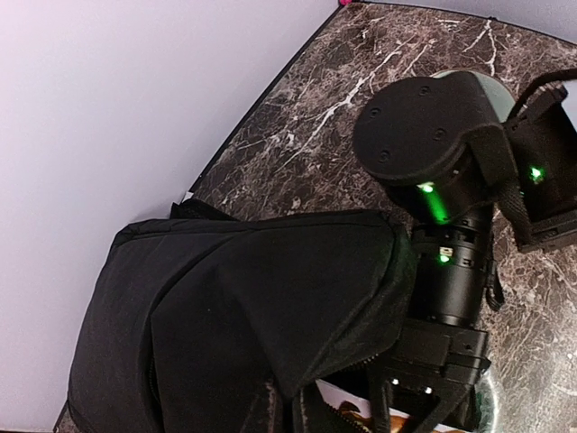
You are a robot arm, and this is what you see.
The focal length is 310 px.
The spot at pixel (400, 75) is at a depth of 398 mm.
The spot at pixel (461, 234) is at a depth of 156 mm.
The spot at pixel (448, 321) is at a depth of 146 mm.
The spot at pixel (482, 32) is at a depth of 368 mm.
